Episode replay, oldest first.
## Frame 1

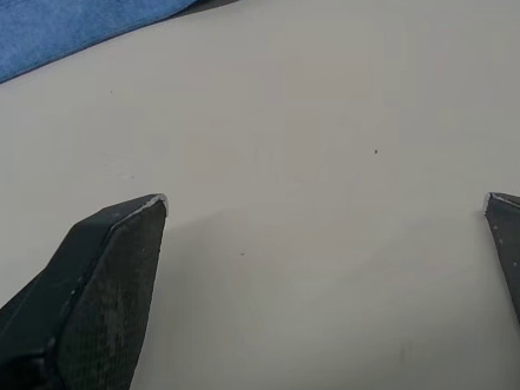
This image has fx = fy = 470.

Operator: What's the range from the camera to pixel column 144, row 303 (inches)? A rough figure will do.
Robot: The camera is 3 in from pixel column 144, row 303.
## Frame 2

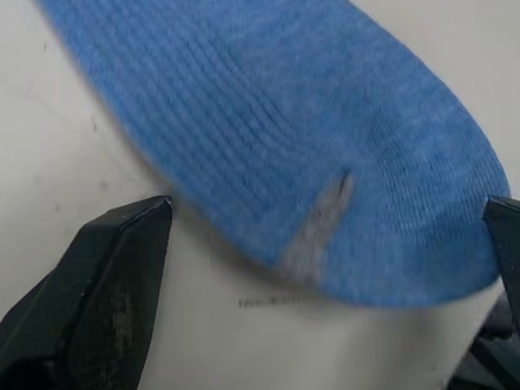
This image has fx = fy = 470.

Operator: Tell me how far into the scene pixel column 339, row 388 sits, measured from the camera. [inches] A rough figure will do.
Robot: Somewhere near 4 in.
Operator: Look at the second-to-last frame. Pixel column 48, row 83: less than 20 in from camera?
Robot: Yep
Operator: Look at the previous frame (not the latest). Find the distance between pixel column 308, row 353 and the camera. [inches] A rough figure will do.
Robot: I'd estimate 4 in.
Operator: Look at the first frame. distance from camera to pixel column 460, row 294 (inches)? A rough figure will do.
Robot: 4 in.
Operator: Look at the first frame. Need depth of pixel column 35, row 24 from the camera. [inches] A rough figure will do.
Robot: 7 in.
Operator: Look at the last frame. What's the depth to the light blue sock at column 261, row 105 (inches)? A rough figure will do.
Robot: 4 in from the camera.
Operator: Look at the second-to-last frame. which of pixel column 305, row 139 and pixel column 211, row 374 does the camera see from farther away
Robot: Farther: pixel column 305, row 139
